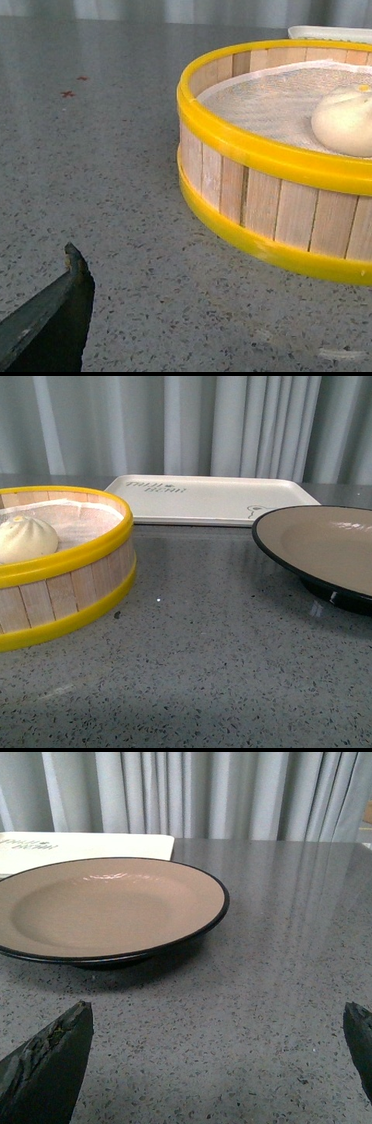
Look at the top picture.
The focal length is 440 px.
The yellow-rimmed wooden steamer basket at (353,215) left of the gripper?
no
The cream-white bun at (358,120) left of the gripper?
no
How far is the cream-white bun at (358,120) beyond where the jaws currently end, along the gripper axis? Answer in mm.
173 mm in the pointing direction.
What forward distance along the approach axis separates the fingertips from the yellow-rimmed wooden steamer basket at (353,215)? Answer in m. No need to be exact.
0.08 m along the approach axis.
